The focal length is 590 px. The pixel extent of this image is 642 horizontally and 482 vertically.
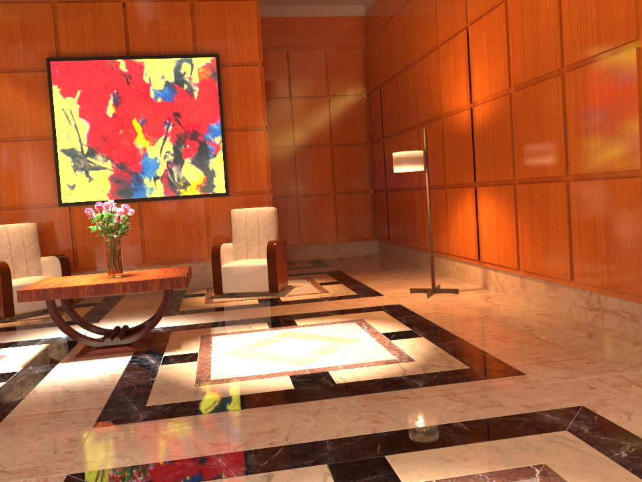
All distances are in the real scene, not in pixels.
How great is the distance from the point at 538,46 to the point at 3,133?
5.87 m

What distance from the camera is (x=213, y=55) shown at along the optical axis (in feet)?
23.4

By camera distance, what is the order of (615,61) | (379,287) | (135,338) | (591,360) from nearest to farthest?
1. (591,360)
2. (615,61)
3. (135,338)
4. (379,287)

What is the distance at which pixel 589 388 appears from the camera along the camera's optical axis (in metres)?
3.02

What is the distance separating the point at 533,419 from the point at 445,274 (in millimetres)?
4531

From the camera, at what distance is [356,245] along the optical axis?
32.7ft

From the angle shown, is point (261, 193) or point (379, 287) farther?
point (261, 193)

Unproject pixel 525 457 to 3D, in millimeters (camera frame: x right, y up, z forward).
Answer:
(792, -836, 2315)

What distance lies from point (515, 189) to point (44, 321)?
15.2ft

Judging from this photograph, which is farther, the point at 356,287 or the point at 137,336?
the point at 356,287

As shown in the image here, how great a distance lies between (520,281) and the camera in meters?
5.37

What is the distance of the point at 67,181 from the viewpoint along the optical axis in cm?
695

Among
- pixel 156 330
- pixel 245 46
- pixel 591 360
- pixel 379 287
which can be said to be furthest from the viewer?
pixel 245 46

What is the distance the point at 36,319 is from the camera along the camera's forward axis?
19.6 ft

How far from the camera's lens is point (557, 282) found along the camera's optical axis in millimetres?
4722

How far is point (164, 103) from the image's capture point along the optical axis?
7.07 metres

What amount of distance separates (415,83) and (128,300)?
14.5 ft

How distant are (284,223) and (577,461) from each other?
7.68m

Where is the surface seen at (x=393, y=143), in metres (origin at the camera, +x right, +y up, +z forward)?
(1.06, 1.42, 8.58)

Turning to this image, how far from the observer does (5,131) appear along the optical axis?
22.5 ft

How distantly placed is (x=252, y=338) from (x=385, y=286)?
7.99 feet

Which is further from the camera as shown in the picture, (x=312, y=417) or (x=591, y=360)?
(x=591, y=360)

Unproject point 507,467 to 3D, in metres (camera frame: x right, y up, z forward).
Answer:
(0.70, -0.85, 2.24)
